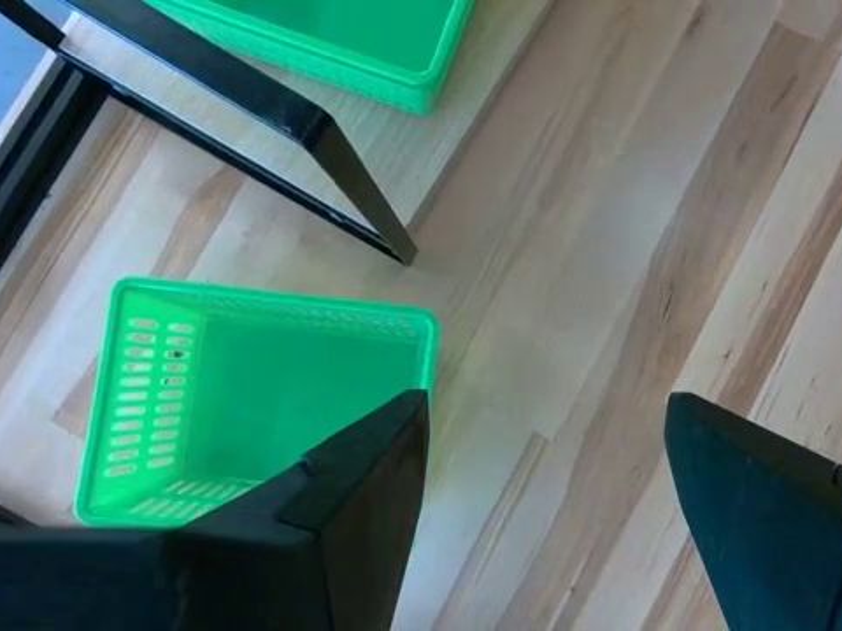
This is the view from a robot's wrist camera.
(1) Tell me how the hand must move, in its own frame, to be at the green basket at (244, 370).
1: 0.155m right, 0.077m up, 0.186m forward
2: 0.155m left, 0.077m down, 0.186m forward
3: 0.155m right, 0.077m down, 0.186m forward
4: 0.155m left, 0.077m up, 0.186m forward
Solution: 2
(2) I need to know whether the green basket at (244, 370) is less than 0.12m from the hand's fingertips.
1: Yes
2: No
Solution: 2
